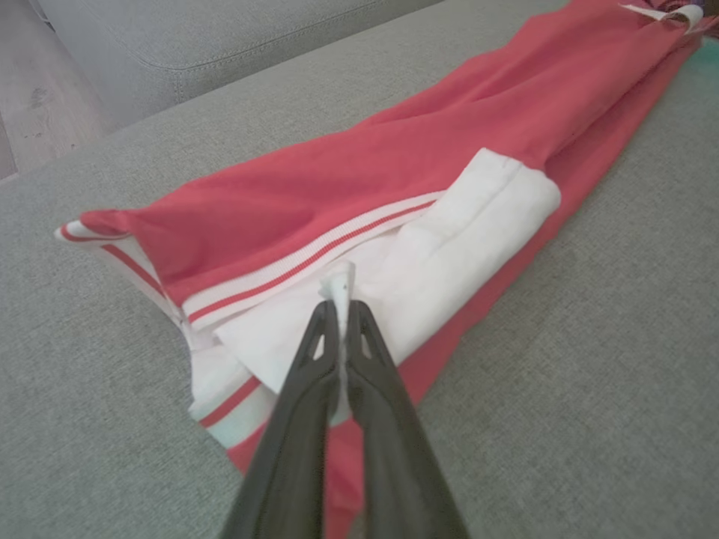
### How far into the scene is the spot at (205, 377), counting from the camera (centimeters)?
From the viewpoint of this photo, the spot at (205, 377) is 12.5 cm away.

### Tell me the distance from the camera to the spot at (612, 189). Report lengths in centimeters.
Relative to the camera, the spot at (612, 189) sits at a depth of 20.0 cm.

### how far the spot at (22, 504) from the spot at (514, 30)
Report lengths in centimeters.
The straight-line distance between the spot at (22, 504) and the spot at (514, 30) is 43.2 cm.

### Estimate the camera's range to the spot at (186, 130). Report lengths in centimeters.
The spot at (186, 130) sits 25.9 cm from the camera.

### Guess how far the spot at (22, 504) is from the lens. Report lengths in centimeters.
From the viewpoint of this photo, the spot at (22, 504) is 11.7 cm away.

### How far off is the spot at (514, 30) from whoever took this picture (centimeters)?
The distance from the camera to the spot at (514, 30) is 31.8 cm.

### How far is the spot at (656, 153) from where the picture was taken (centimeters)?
From the viewpoint of this photo, the spot at (656, 153) is 21.7 cm away.

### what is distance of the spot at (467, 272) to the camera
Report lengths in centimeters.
The spot at (467, 272) sits 13.1 cm from the camera.

